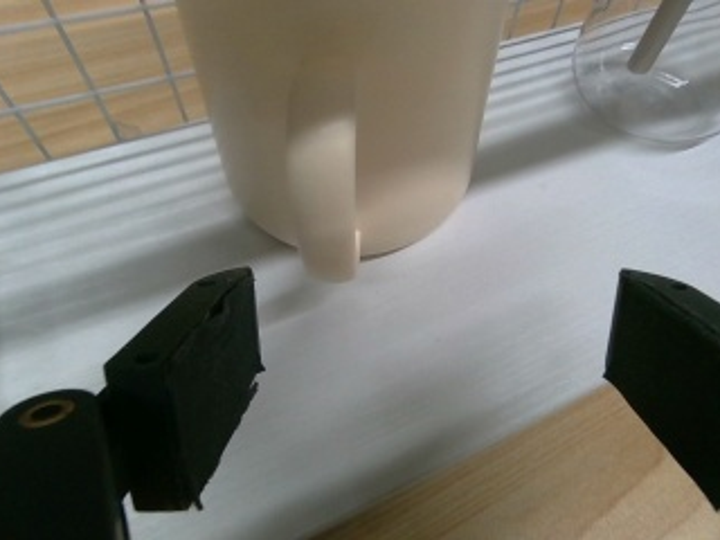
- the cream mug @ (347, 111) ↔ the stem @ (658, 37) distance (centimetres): 13.9
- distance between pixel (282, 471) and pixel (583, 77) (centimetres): 18.2
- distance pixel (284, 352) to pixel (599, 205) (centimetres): 12.3
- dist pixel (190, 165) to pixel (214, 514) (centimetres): 11.8
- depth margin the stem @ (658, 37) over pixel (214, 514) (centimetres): 3.8
